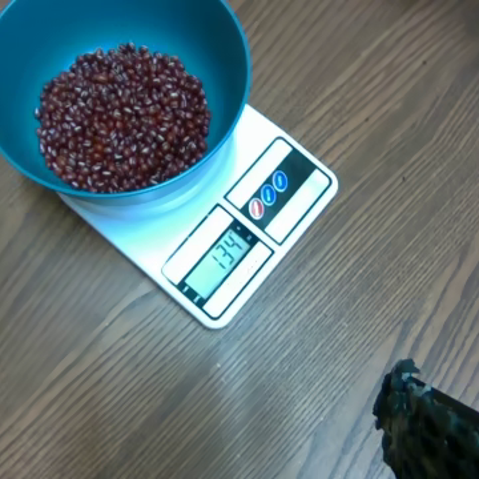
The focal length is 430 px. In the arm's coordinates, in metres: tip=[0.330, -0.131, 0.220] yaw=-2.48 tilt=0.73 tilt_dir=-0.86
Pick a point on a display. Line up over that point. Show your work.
Display: at (228, 250)
Going straight down, the gripper lands at: (191, 372)
Gap right in the picture ≈ 0.027 m
Gap up in the picture ≈ 0.085 m
Picture right, in the arm's axes = (cos(yaw), sin(yaw)) = (cos(-2.48), sin(-2.48)) = (-0.789, -0.614)
Picture up, in the arm's axes = (-sin(yaw), cos(yaw)) = (0.614, -0.789)
Move = gap right × picture right + gap up × picture up = 0.027 × (-0.789, -0.614) + 0.085 × (0.614, -0.789) = (0.031, -0.084) m
New position = tip + move = (0.330, -0.131) + (0.031, -0.084) = (0.361, -0.215) m
Distance to move = √(0.031² + (-0.084)²) = 0.090 m
Already lined up (within 0.02 m)? 0.090 ≥ 0.02, so no
